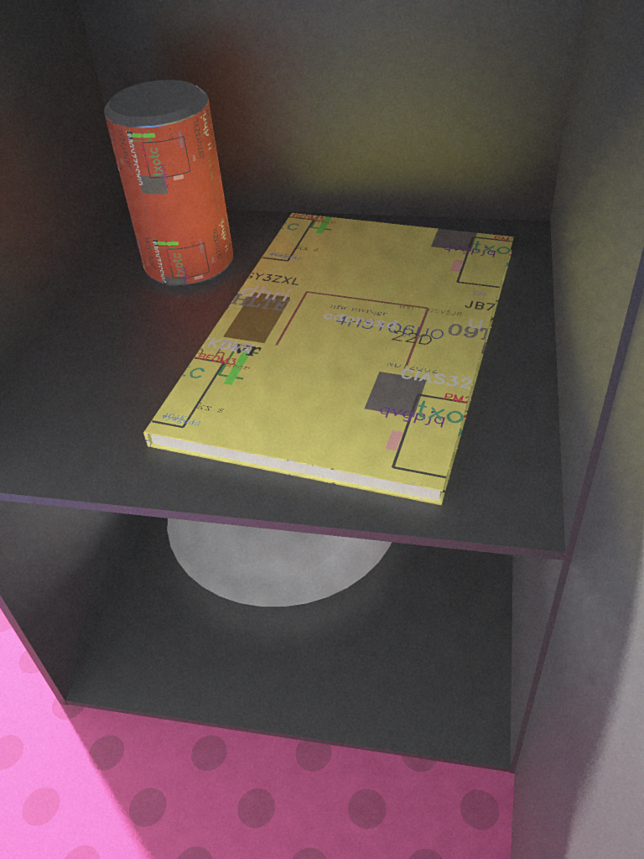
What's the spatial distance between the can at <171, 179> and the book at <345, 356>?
16.1 centimeters
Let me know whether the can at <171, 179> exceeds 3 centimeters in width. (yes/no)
Yes
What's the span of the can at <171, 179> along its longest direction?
13.2 centimeters
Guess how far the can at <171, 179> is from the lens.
50.0 centimeters
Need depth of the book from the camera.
47.3 centimeters
